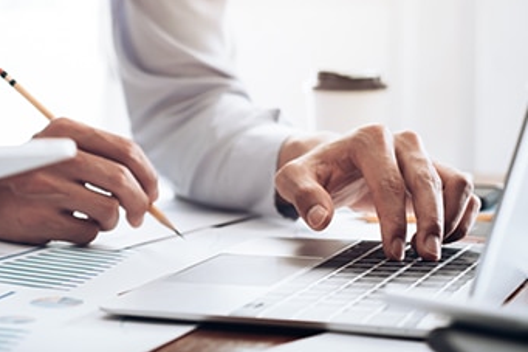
(1) How far is the laptop trackpad near 260,262 from the laptop keyboard near 364,287, in cm? Number only.
Solution: 10.3
(2) How long do you think the laptop trackpad near 260,262 is, in cm? Number only.
Solution: 12.0
(3) Estimate the camera's range to the laptop trackpad near 260,262. Give it in cm. Number only.
Solution: 105.0
